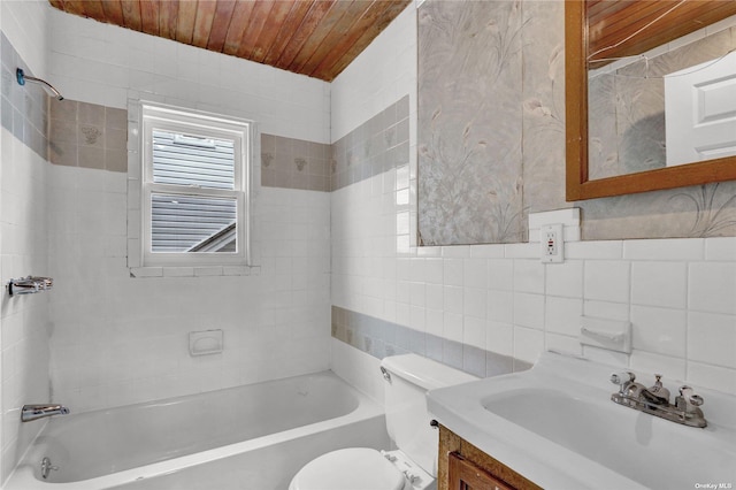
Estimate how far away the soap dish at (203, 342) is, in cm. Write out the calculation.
Edges: (188, 342), (223, 342)
Physical size ~ 21.4 cm
Size in the image = 223 - 188 = 35 px
Focal length ~ 370 px
Distance from the camera = focal length * physical size / size in the image = 370 * 21.4 / 35 = 226.2 cm
